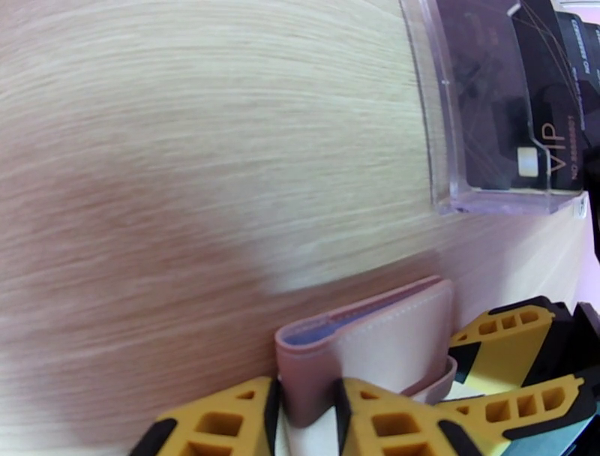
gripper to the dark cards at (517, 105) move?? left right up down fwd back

Right: 8.0 centimetres, up: 8.7 centimetres, forward: 4.3 centimetres.

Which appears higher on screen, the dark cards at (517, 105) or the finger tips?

The dark cards at (517, 105).

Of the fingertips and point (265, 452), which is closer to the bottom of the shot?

Point (265, 452).

